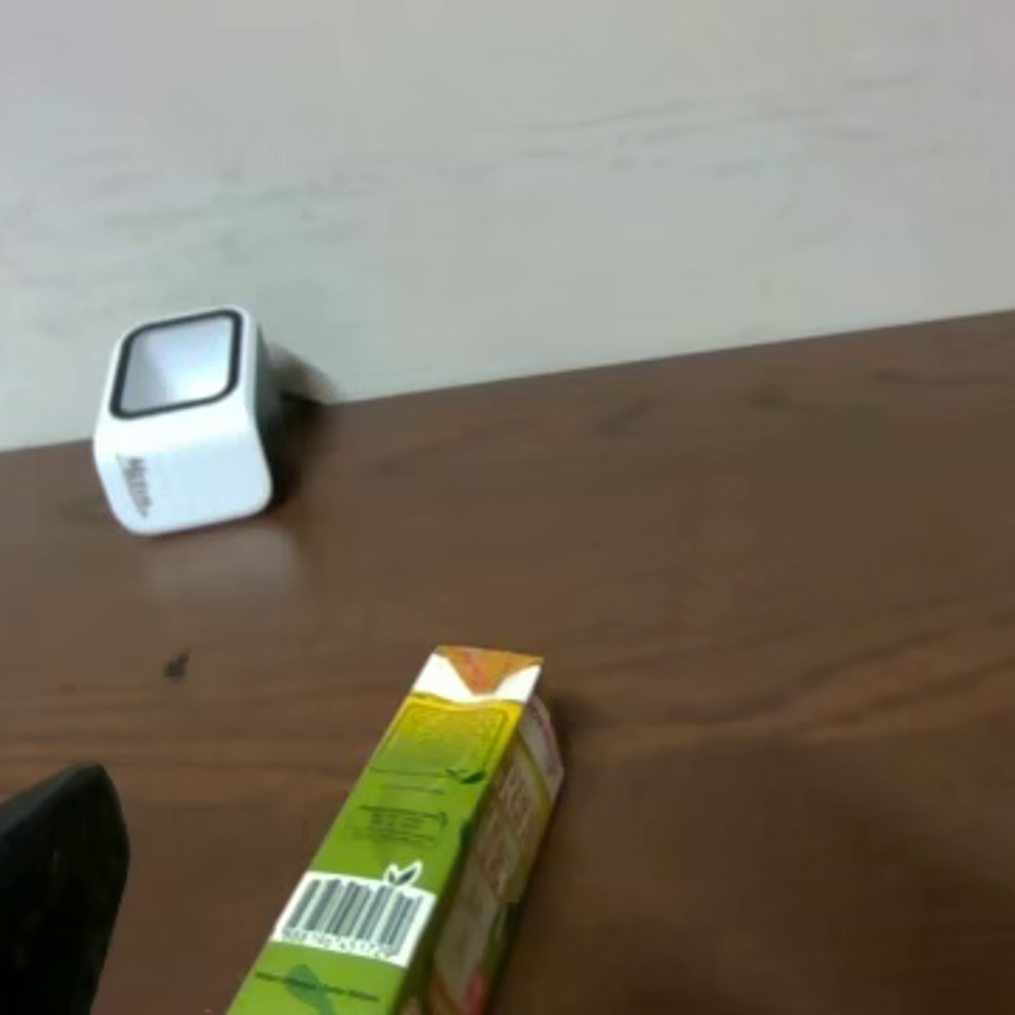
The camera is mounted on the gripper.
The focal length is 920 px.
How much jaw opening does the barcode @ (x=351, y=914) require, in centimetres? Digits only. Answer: 1.7
